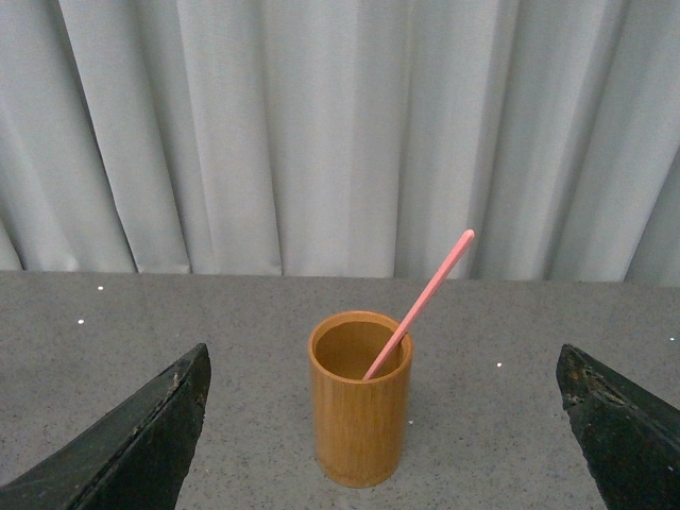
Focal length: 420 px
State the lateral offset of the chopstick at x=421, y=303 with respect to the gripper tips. Probably 52 millimeters right.
